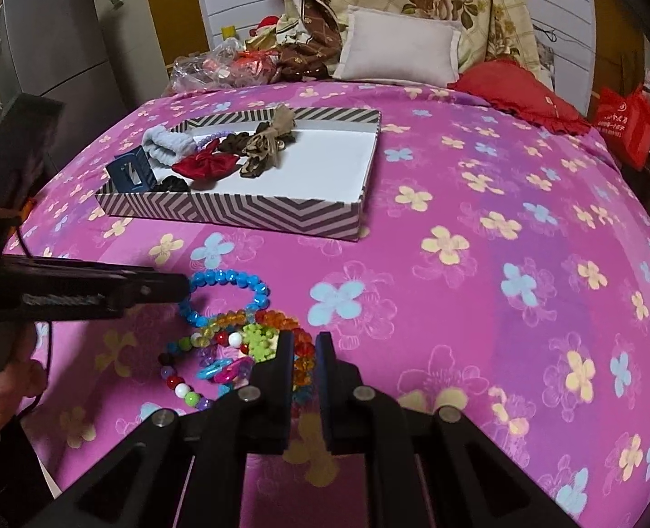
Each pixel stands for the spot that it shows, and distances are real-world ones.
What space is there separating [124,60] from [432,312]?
2070mm

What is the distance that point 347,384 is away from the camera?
0.085m

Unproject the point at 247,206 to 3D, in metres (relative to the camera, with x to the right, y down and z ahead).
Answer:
(-0.061, -0.046, 0.212)

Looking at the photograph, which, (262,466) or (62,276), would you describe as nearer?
(62,276)

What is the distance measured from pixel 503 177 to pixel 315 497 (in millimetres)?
360

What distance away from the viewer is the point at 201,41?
94.5 cm

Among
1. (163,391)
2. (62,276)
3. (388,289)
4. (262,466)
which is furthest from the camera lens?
(388,289)

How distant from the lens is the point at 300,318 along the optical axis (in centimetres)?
17.5

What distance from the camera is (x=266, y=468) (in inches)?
4.45

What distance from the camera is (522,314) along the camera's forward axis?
16.2cm

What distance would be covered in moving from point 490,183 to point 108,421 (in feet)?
1.373

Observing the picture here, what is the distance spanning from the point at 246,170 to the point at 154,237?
123mm

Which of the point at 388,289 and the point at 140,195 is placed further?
the point at 140,195

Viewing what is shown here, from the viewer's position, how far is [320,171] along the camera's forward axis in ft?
0.953

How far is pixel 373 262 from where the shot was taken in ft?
0.665

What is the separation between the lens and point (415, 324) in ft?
0.545

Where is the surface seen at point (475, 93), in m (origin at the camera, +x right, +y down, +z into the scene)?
(0.392, -0.427, 0.532)
